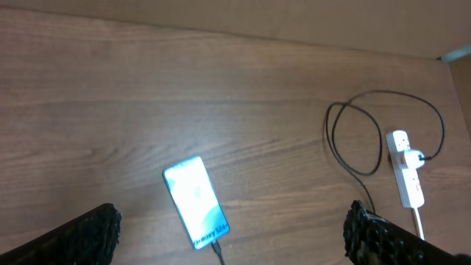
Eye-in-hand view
if the hand moves 5.9 in straight ahead, does it still fall short of the phone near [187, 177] yes
Left/right offset of the phone with respect to the end effector in inches? Roughly is fine. left: 4 in
